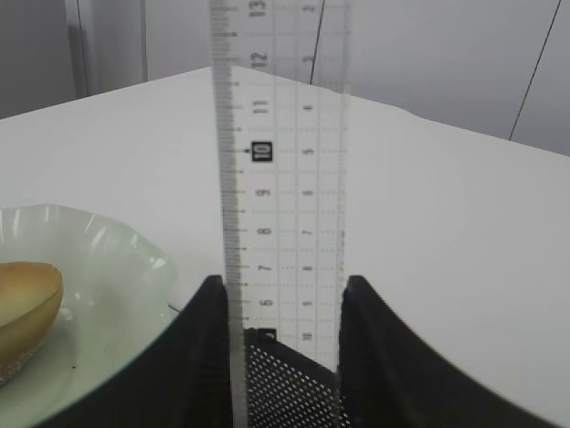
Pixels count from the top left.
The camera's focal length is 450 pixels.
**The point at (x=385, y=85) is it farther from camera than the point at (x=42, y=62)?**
no

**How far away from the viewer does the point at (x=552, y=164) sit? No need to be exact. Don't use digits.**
sixty-four centimetres

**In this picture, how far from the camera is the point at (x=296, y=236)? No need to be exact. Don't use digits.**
twelve centimetres

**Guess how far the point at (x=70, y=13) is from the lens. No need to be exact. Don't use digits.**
one hundred thirty-three centimetres

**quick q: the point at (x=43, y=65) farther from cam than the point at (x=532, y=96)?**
yes

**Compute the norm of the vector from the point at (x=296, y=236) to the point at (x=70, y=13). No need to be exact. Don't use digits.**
one hundred fifty centimetres

